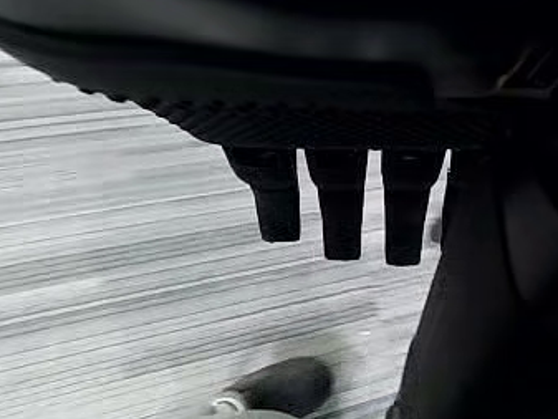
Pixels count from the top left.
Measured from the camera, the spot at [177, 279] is sixty centimetres away.
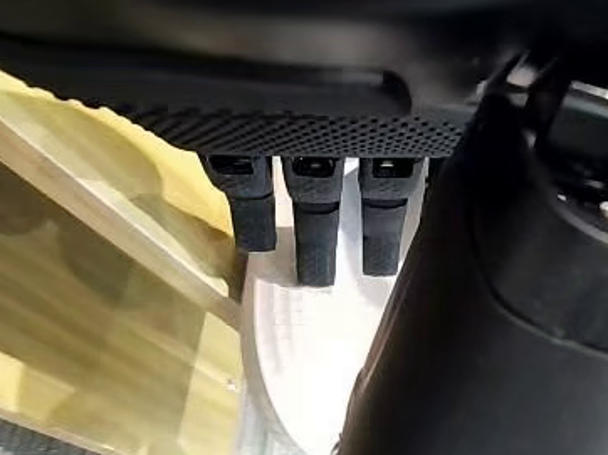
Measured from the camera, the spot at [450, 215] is six centimetres away.
